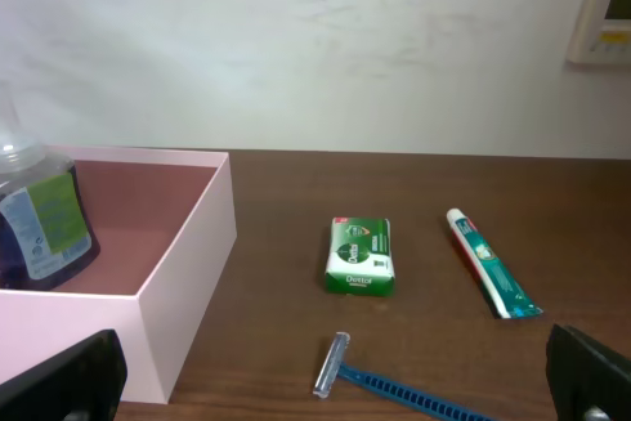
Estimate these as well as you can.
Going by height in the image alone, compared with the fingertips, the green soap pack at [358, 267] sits higher.
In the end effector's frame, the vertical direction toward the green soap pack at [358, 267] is down.
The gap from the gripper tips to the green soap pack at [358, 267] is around 10.0in.
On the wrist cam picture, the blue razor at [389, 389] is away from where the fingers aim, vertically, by 6.1in down.
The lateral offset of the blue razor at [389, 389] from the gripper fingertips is 1.6in to the right.
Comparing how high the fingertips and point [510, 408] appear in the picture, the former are higher.
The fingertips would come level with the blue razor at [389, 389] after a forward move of 4.9in.
